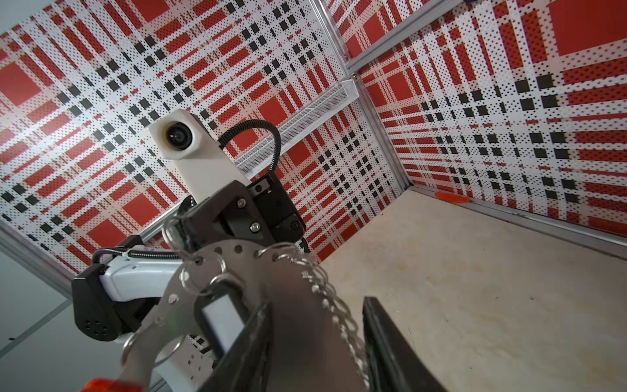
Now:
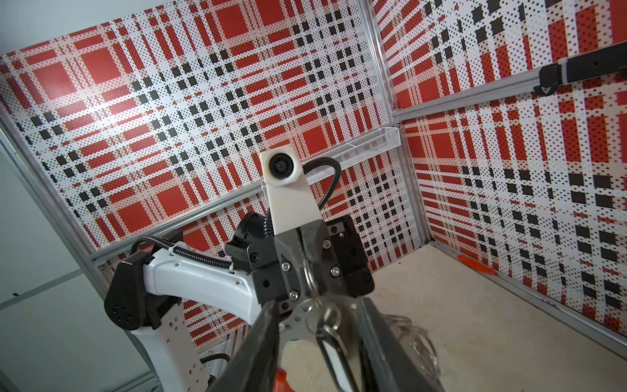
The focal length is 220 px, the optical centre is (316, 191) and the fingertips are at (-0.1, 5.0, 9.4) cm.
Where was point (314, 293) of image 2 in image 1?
[192, 249]
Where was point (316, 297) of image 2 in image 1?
[196, 253]
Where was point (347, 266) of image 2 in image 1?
[274, 219]
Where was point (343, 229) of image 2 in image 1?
[268, 185]
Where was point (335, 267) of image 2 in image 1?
[255, 223]
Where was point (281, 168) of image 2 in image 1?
[179, 138]
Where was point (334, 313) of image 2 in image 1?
[216, 263]
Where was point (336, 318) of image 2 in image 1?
[220, 270]
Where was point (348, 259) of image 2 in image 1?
[274, 212]
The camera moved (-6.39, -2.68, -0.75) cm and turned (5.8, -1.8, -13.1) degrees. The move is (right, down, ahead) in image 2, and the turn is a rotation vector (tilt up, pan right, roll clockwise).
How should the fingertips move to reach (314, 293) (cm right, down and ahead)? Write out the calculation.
Match in image 1: (192, 249)
Lens distortion: small
Corrected for the turn = (192, 249) rotated by (-5.8, 1.8, 13.1) degrees = (185, 243)
Parallax in x = 185 - 314 = -129 px
Pixels from centre = 185 - 316 = -131 px
Depth = (focal length · move right - pixels from centre · move ahead) / parallax = (220 · (-6.39) - (-131) · (-0.75)) / (-129) = (-1405.8 - 98.25) / (-129) = -1504.05 / (-129) = 11.7 cm
Right of the camera ≈ -0.1 cm
Down from the camera ≈ 5.0 cm
From the fingertips = (right, down, depth) - fingertips = (-0.1, 5.0, 11.7) - (-0.1, 5.0, 9.4) = (0.0, 0.0, 2.3) cm
Would closing now pinch that exact spot? no
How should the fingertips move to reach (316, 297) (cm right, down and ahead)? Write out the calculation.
Match in image 1: (196, 253)
Lens distortion: small
Corrected for the turn = (196, 253) rotated by (-5.8, 1.8, 13.1) degrees = (188, 247)
Parallax in x = 188 - 316 = -128 px
Pixels from centre = 188 - 316 = -128 px
Depth = (focal length · move right - pixels from centre · move ahead) / parallax = (220 · (-6.39) - (-128) · (-0.75)) / (-128) = (-1405.8 - 96) / (-128) = -1501.8 / (-128) = 11.7 cm
Right of the camera ≈ 0.0 cm
Down from the camera ≈ 5.3 cm
From the fingertips = (right, down, depth) - fingertips = (0.0, 5.3, 11.7) - (-0.1, 5.0, 9.4) = (0.1, 0.3, 2.3) cm
Would closing now pinch that exact spot? no
